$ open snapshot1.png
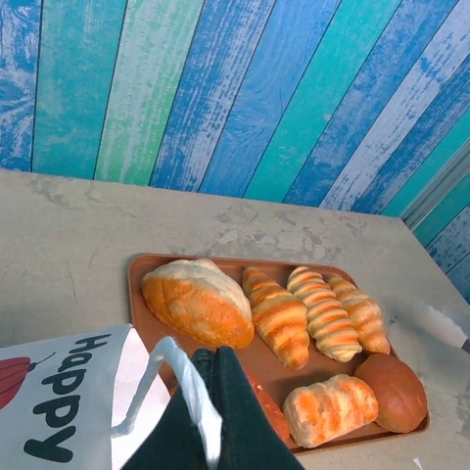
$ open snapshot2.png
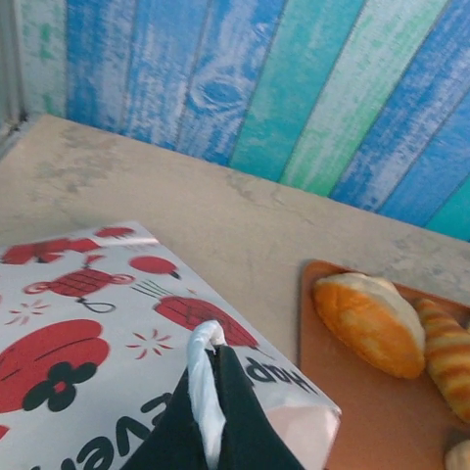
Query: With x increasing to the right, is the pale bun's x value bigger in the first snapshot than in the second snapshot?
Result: no
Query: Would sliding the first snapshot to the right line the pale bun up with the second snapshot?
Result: yes
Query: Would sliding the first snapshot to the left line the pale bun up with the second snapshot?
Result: no
